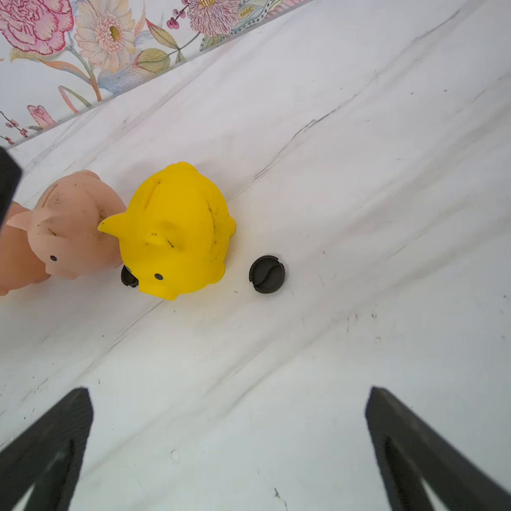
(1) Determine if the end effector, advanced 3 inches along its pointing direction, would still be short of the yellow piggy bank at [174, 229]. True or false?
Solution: True.
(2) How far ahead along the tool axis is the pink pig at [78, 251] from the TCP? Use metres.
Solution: 0.211 metres.
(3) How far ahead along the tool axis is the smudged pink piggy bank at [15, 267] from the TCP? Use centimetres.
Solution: 25.3 centimetres.
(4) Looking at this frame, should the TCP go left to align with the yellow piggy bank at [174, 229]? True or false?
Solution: True.
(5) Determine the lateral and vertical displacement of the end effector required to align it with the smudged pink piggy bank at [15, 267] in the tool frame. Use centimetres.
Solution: 27.3 centimetres to the left, then 10.0 centimetres down.
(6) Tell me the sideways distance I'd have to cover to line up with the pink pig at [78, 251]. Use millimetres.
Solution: 162 millimetres to the left.
